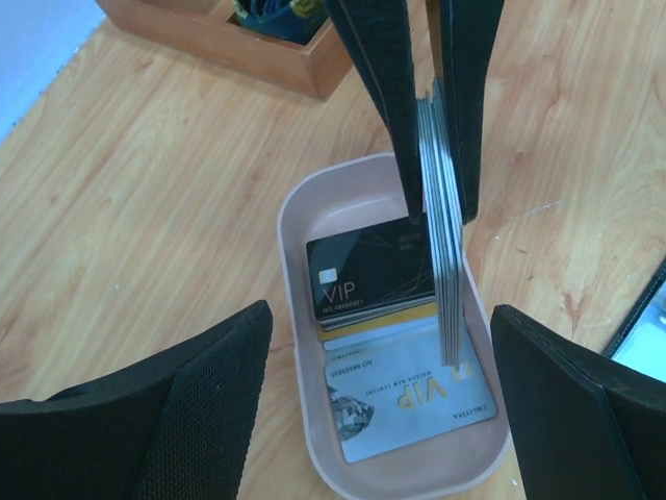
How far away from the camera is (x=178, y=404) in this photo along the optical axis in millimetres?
86

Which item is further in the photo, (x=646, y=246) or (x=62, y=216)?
(x=62, y=216)

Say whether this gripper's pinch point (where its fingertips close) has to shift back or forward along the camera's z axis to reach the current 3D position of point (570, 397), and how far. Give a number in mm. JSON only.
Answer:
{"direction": "back", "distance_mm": 66}

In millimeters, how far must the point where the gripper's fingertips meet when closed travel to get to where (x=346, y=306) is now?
123

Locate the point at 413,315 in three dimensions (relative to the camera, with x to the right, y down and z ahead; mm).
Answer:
(48, 39, 264)

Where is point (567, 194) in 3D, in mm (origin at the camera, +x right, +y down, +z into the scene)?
(153, -37, 279)

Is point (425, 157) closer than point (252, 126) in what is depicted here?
Yes

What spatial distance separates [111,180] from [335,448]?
11.24 inches

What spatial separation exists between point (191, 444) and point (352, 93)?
32.1 cm

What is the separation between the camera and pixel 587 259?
0.844ft

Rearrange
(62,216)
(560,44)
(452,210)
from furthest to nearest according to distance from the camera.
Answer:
(62,216) → (560,44) → (452,210)

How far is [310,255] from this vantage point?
0.956 ft

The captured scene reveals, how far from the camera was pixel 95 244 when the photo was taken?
36.5cm

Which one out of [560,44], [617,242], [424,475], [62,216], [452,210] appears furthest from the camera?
[62,216]

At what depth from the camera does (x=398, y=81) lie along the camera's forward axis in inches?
3.94

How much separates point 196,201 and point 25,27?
281 mm

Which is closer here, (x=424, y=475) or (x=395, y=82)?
(x=395, y=82)

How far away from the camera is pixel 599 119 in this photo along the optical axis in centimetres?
29.5

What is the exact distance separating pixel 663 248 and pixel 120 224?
381 millimetres

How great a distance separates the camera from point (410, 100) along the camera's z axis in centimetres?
10.3

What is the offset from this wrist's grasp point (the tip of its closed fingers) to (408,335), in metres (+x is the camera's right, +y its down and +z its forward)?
(0.028, 0.030, 0.112)

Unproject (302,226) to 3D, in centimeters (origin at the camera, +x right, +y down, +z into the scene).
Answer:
(-1.9, -1.5, 29.6)

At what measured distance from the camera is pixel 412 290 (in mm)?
264

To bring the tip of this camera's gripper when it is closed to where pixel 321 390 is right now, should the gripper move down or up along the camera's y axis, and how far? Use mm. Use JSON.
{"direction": "down", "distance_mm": 58}

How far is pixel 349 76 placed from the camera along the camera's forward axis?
372 millimetres

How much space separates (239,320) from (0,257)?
351mm
